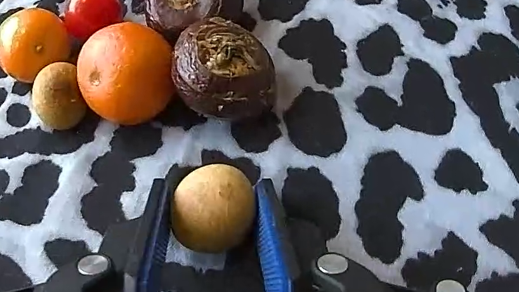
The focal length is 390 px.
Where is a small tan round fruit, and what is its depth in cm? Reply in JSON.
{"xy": [214, 209], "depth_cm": 10.9}
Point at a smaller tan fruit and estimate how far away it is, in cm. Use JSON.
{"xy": [58, 96], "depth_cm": 14.8}
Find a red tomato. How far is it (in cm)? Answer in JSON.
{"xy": [93, 10], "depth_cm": 17.3}
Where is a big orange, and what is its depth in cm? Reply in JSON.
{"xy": [125, 82], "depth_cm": 13.6}
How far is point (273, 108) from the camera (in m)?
0.148
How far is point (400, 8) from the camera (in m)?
0.163
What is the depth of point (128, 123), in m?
0.148
